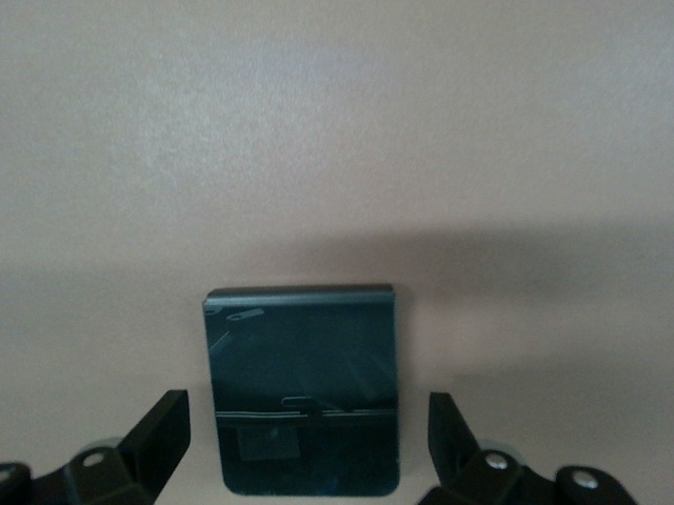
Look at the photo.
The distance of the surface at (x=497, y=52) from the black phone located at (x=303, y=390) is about 14.7 centimeters.
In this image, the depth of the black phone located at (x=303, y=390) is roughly 15.8 centimeters.
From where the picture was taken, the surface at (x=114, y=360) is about 17.8 centimeters away.
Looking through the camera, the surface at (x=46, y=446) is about 18.7 centimeters away.
